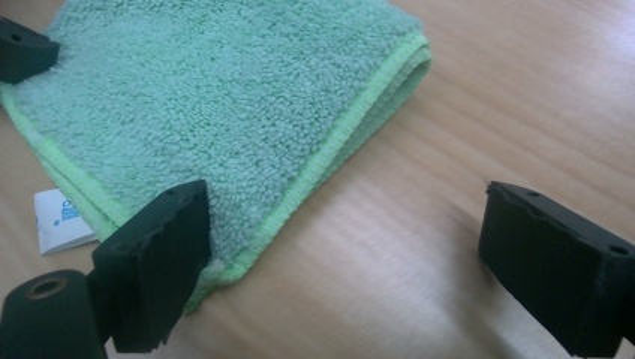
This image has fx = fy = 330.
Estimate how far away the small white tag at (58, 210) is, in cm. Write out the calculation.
Physical size ≈ 1.8 cm
Edge pixels: (54, 190), (68, 247)
Size in pixels = √((68 - 54)² + (247 - 190)²) = 59 px
Depth = focal length × physical size / size in pixels = 330 × 1.8 / 59 = 10.1 cm
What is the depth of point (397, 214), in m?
0.105
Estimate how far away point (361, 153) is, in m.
0.115
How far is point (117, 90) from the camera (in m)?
0.110
